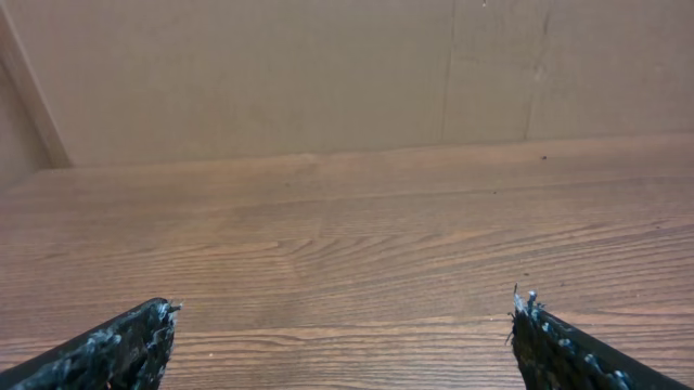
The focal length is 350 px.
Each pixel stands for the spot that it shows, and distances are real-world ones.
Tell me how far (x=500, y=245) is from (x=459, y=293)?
0.090 metres

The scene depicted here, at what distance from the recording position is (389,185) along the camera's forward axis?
1.655 ft

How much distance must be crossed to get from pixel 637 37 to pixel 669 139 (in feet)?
0.600

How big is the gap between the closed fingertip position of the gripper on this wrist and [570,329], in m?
0.053

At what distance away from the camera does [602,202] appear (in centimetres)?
43.6

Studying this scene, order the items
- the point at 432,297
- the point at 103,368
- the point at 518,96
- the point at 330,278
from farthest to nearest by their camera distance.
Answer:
the point at 518,96
the point at 330,278
the point at 432,297
the point at 103,368

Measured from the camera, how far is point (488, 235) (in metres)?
0.394

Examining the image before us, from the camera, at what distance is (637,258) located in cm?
34.7

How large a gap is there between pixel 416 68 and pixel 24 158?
692mm

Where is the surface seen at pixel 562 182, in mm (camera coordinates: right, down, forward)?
(296, -18, 484)

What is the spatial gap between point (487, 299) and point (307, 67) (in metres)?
0.428

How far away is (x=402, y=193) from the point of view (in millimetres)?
484

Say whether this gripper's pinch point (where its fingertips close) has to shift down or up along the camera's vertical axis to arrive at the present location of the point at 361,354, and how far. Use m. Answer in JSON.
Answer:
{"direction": "down", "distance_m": 0.090}

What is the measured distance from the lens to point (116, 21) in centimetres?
52.1

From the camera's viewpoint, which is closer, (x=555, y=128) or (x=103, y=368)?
(x=103, y=368)

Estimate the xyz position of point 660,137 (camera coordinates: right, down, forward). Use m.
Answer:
(0.537, -0.101, 0.599)

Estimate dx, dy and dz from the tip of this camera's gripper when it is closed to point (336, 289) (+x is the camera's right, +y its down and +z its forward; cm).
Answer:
(-1.0, 5.6, 24.1)

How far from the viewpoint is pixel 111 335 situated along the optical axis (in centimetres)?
7.2

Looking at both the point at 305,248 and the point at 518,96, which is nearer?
the point at 305,248

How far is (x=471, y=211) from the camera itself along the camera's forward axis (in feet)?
1.433

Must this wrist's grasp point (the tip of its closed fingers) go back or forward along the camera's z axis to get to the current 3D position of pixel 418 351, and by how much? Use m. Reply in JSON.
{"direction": "forward", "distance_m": 0.178}

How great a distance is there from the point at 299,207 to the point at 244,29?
289 mm

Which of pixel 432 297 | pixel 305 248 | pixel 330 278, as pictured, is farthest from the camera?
pixel 305 248

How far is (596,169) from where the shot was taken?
509 millimetres

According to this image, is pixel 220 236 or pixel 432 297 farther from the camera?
pixel 220 236

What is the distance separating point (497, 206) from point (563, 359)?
15.56 inches

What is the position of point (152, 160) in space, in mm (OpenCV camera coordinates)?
(-353, -63, 632)
